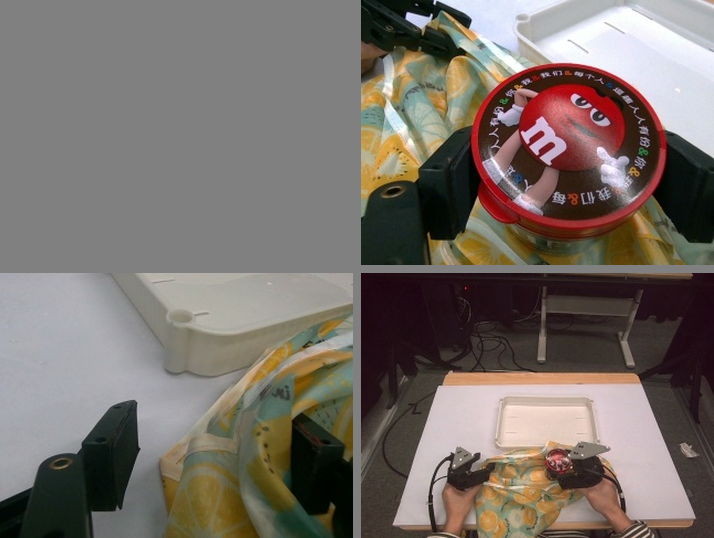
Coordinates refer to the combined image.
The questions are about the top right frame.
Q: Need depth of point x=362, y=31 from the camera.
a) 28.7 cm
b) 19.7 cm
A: b
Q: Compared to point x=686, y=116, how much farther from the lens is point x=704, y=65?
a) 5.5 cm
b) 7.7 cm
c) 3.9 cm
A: c
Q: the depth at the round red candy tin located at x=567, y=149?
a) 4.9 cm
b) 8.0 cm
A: b
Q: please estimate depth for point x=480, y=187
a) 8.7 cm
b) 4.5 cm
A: a
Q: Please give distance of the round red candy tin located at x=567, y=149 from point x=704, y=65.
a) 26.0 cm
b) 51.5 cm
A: a
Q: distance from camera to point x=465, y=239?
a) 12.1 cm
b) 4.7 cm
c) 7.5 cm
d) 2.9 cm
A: a
